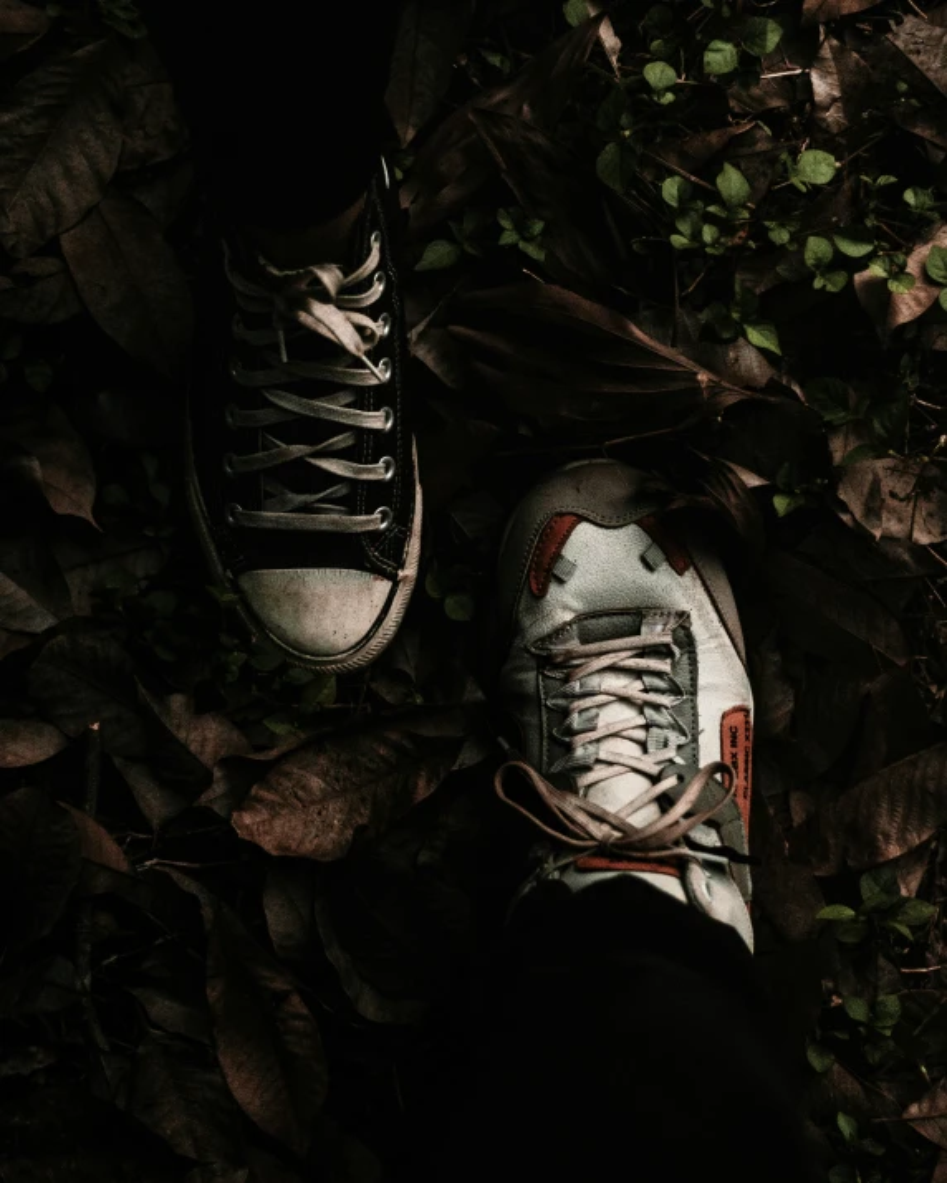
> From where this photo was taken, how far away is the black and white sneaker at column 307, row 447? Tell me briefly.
Close to 0.763m.
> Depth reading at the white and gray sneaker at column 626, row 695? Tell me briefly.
Looks like 0.806m.
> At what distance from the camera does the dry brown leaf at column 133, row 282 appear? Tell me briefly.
About 0.783m.
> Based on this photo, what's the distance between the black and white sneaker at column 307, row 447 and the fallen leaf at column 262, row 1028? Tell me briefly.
Around 0.259m, point to point.
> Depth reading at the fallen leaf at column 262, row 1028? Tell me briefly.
Looks like 0.767m.
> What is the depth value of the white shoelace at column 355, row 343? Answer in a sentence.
It's 0.736m away.
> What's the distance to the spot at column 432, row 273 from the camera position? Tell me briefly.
Looks like 0.804m.
